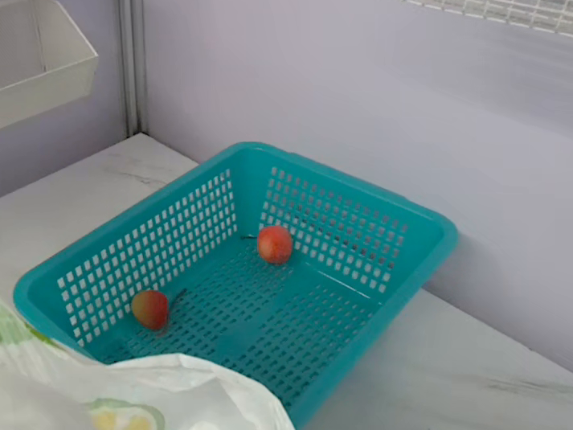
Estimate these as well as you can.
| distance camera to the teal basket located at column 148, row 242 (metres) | 0.552 |
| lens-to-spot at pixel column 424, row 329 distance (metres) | 0.599 |
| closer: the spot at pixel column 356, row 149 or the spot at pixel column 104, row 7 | spot at pixel column 356, row 149 |
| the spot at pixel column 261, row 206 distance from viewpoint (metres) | 0.666 |
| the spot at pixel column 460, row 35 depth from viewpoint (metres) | 0.561 |
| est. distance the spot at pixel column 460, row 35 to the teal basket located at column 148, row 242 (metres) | 0.342 |
